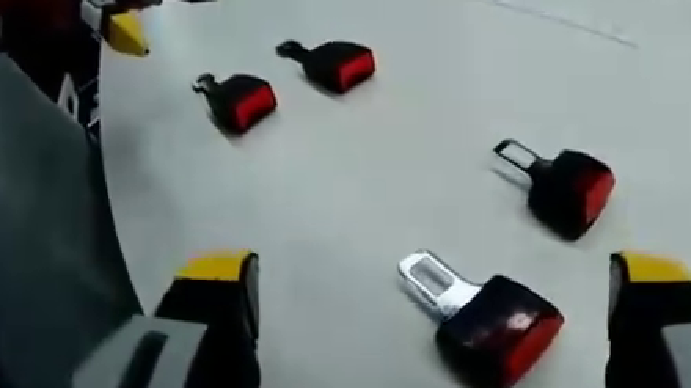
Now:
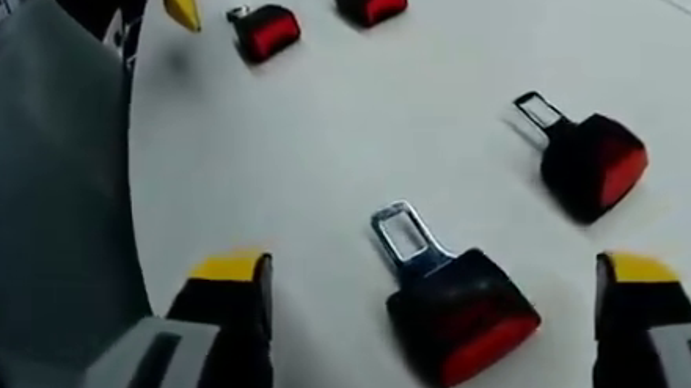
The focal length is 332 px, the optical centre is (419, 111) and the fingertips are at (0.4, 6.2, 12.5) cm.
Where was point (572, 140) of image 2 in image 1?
[550, 175]
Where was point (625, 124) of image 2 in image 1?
[591, 154]
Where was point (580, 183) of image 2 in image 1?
[564, 209]
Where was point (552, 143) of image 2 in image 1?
[534, 181]
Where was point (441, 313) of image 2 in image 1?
[484, 330]
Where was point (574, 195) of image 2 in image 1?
[560, 220]
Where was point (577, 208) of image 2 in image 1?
[565, 229]
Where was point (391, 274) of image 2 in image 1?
[428, 310]
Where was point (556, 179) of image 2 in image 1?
[543, 210]
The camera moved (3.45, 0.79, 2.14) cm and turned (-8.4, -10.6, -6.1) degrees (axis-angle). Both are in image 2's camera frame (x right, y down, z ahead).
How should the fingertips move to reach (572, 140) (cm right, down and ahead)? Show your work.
In image 1: (550, 175)
Lens distortion: small
With the camera's turn undone = (550, 175) rotated by (8.4, 10.6, 6.1) degrees = (618, 147)
Disparity in x = 618 - 572 = 46 px
Pixels from centre = 618 - 419 = 199 px
Depth = (focal length * move right - pixels from centre * move ahead) / disparity = (332 * 3.45 - 199 * 2.14) / 46 = (1145.4 - 425.86) / 46 = 719.54 / 46 = 15.6 cm
Right of the camera ≈ 7.8 cm
Down from the camera ≈ 1.5 cm
Offset = (right, down, depth) - fingertips = (7.8, 1.5, 15.6) - (0.4, 6.2, 12.5) = (7.4, -4.7, 3.1) cm
If I closed now, would that point be between the fingertips? no
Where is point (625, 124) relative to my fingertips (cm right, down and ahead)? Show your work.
In image 1: (591, 154)
Lens distortion: too large to triangulate
Depth ≈ 19.2 cm
Right of the camera ≈ 13.9 cm
Down from the camera ≈ 0.9 cm
Offset = (right, down, depth) - fingertips = (13.9, 0.9, 19.2) - (0.4, 6.2, 12.5) = (13.5, -5.3, 6.7) cm
If I closed now, would that point be between the fingertips? no
